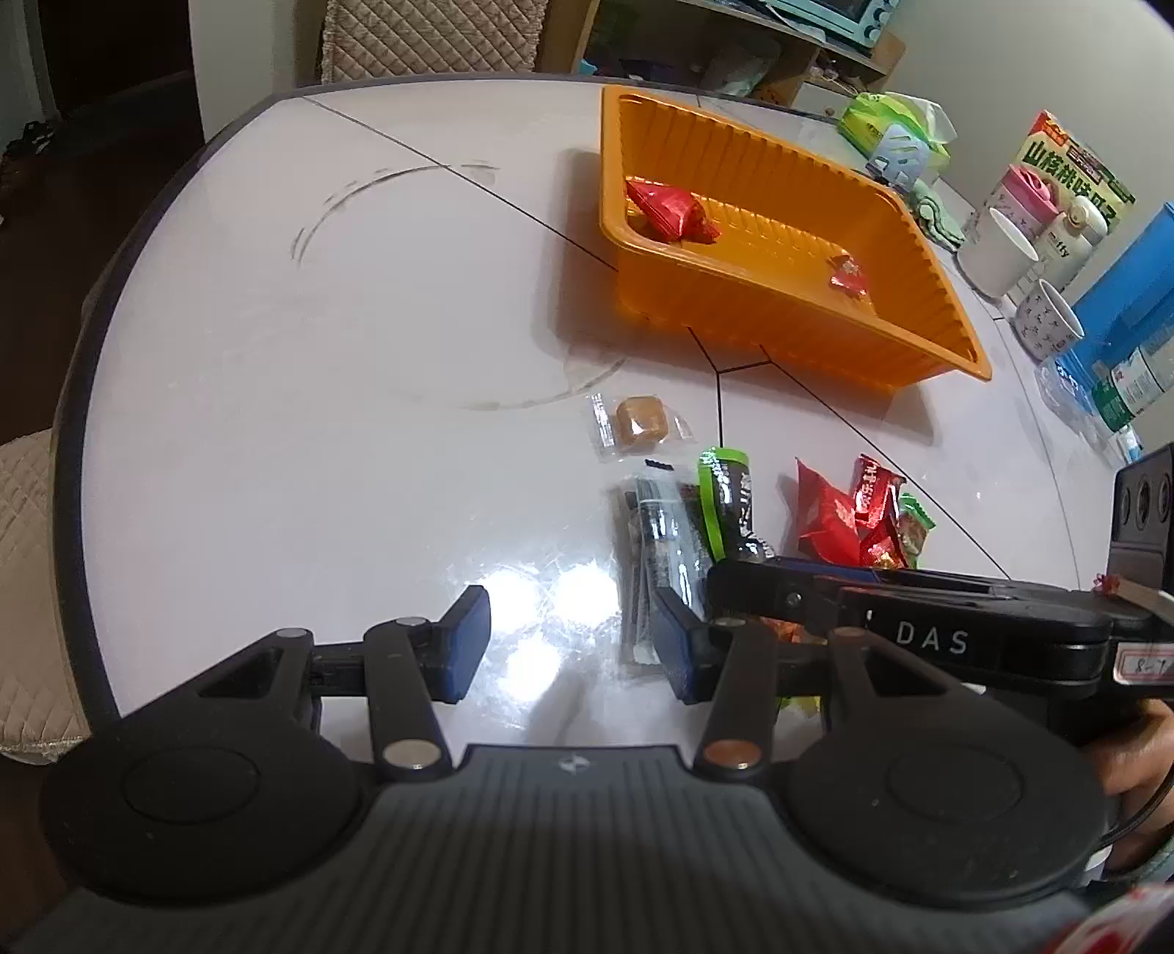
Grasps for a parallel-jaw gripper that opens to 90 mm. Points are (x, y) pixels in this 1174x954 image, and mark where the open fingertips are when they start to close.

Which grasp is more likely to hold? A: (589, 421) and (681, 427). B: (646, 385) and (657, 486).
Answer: A

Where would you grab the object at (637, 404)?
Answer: [[595, 430], [677, 429]]

